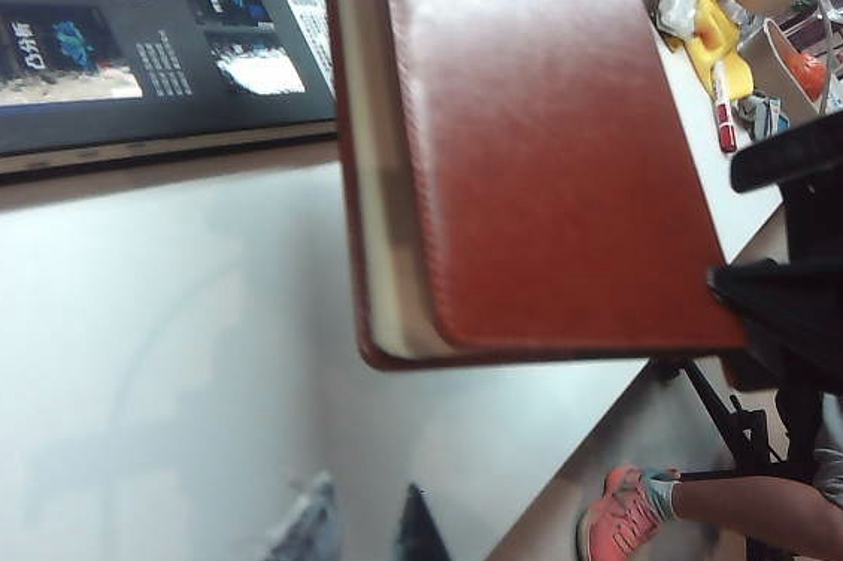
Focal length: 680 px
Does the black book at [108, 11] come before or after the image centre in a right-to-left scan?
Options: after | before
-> after
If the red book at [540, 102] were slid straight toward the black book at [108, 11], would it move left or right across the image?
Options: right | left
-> left
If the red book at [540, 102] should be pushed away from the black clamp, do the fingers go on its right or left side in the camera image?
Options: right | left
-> right
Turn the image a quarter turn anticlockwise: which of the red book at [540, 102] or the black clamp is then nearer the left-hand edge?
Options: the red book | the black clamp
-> the red book
